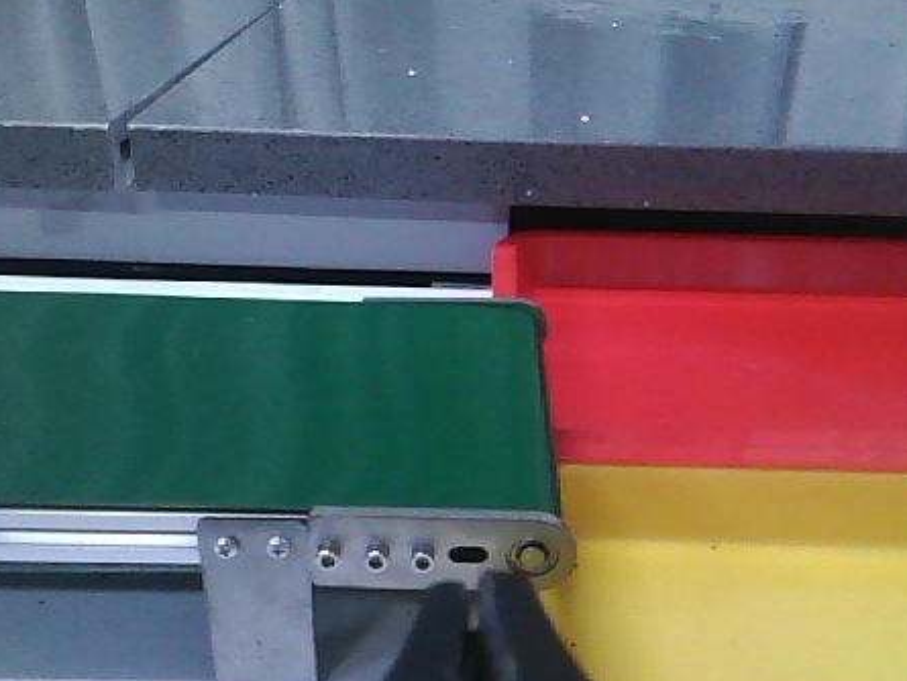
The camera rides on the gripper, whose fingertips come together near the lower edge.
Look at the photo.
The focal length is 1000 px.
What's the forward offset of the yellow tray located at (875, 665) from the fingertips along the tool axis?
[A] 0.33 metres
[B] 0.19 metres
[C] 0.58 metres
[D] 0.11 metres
B
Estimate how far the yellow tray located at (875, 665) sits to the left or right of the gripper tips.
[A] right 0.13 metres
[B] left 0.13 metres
A
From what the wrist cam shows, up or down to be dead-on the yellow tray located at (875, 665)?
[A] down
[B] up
A
